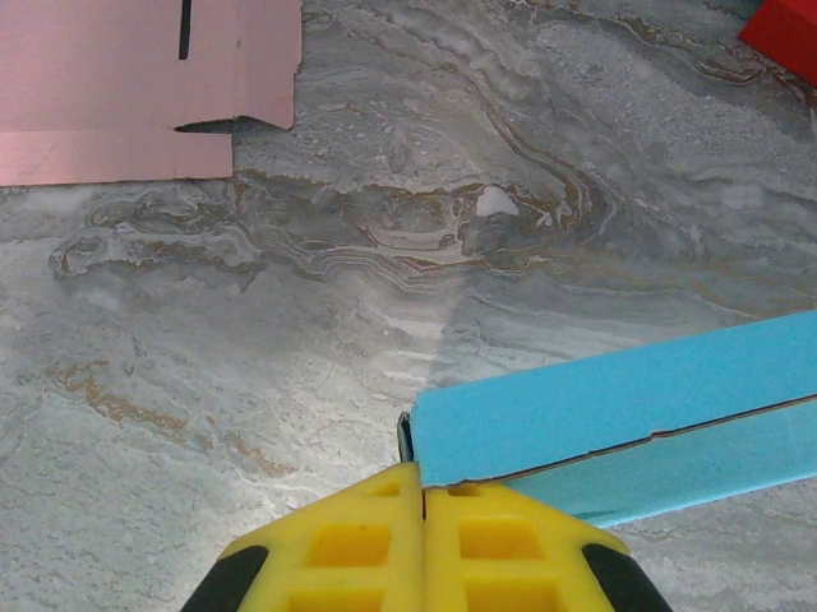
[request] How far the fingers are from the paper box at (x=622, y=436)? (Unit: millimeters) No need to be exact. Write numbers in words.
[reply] Thirty-eight millimetres
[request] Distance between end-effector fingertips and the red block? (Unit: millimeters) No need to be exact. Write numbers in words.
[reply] Three hundred thirty-seven millimetres
